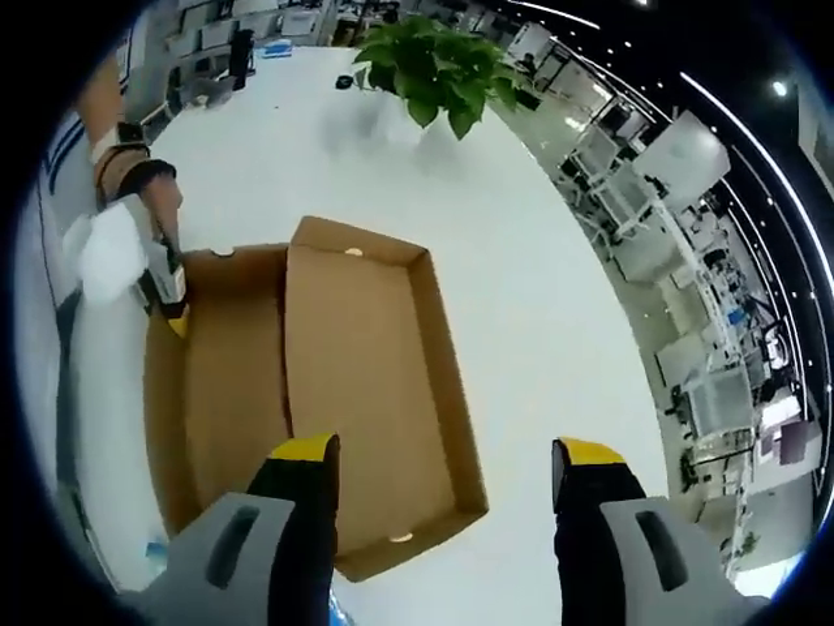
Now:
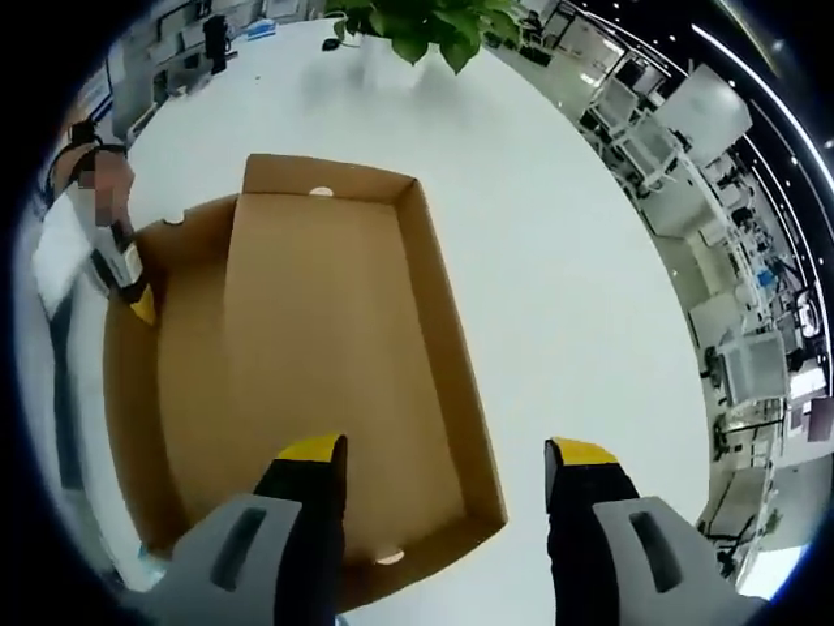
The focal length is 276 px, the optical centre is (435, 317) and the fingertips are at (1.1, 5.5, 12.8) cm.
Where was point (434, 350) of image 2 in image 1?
[435, 383]
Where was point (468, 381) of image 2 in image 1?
[461, 405]
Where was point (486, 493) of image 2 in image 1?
[472, 486]
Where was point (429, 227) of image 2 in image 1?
[436, 291]
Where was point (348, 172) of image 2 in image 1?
[375, 240]
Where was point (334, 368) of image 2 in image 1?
[366, 392]
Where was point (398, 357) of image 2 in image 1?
[409, 388]
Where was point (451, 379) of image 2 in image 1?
[448, 404]
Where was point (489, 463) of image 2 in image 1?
[475, 464]
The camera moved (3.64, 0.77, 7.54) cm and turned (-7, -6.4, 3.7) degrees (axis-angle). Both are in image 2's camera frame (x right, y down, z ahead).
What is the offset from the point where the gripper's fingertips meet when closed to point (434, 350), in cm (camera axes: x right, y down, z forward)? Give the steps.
Same point in image 1: (435, 383)
Lens distortion: small
Corrected for the turn = (435, 383) rotated by (7, 6.4, -3.7) degrees = (469, 347)
Disparity in x = 469 - 434 = 35 px
Pixels from centre = 469 - 435 = 34 px
Depth = (focal length * move right - pixels from centre * move ahead) / disparity = (276 * 3.64 - 34 * 7.54) / 35 = (1004.64 - 256.36) / 35 = 748.28 / 35 = 21.4 cm
Right of the camera = (x - centre x) * depth / focal length = (434 - 435) * 21.4 / 276 = -0.1 cm
Down from the camera = (y - centre y) * depth / focal length = (350 - 317) * 21.4 / 276 = 2.6 cm
Offset = (right, down, depth) - fingertips = (-0.1, 2.6, 21.4) - (1.1, 5.5, 12.8) = (-1.2, -2.9, 8.6) cm
Between the fingers? no
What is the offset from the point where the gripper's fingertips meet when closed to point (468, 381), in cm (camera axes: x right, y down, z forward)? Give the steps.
Same point in image 1: (461, 405)
Lens distortion: small
Corrected for the turn = (461, 405) rotated by (7, 6.4, -3.7) degrees = (496, 367)
Disparity in x = 496 - 468 = 28 px
Pixels from centre = 496 - 435 = 61 px
Depth = (focal length * move right - pixels from centre * move ahead) / disparity = (276 * 3.64 - 61 * 7.54) / 28 = (1004.64 - 459.94) / 28 = 544.7 / 28 = 19.5 cm
Right of the camera = (x - centre x) * depth / focal length = (468 - 435) * 19.5 / 276 = 2.3 cm
Down from the camera = (y - centre y) * depth / focal length = (381 - 317) * 19.5 / 276 = 4.5 cm
Offset = (right, down, depth) - fingertips = (2.3, 4.5, 19.5) - (1.1, 5.5, 12.8) = (1.2, -1.0, 6.7) cm
Between the fingers? no
